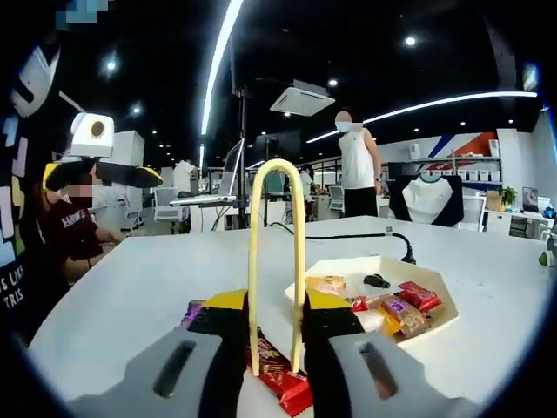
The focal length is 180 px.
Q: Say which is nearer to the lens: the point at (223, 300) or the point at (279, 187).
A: The point at (223, 300).
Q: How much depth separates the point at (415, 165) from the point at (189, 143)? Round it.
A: 1.3 metres.
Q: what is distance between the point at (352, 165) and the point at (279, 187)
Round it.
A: 0.8 metres.
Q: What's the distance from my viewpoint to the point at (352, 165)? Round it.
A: 1.7 metres.
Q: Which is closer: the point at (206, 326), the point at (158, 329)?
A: The point at (206, 326).
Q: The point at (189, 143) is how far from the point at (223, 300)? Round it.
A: 6.1 metres.
